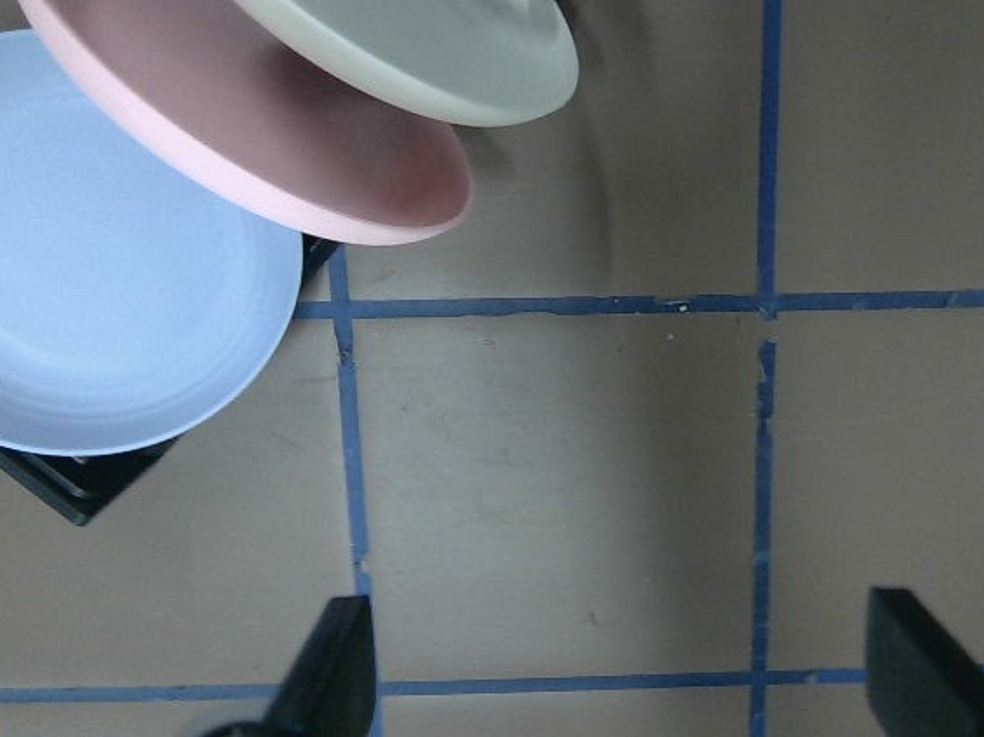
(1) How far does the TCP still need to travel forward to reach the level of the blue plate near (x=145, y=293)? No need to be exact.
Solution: about 27 centimetres
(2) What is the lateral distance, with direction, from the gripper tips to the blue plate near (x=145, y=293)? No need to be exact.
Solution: 23 centimetres to the left
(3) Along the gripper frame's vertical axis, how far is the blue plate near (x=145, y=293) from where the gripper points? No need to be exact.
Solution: 4 centimetres up
